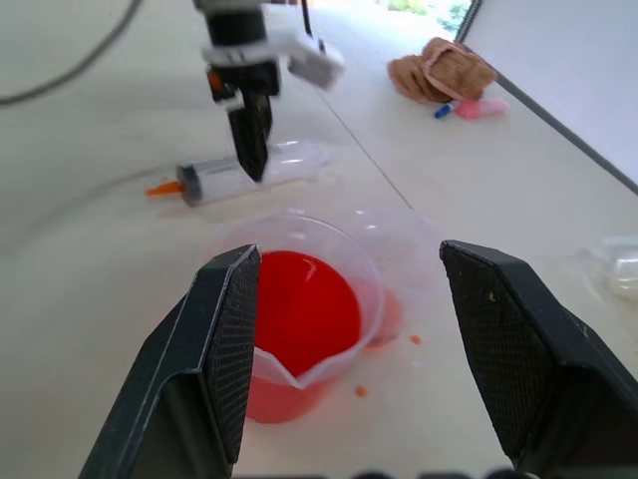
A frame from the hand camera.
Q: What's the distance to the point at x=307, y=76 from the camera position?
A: 32.5cm.
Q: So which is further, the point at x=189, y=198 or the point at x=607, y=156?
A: The point at x=607, y=156.
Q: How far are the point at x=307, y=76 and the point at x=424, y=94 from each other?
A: 33.5cm.
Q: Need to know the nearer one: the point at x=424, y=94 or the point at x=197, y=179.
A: The point at x=197, y=179.
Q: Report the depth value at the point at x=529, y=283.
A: 7.0cm.
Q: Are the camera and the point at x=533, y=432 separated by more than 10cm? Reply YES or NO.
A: NO.
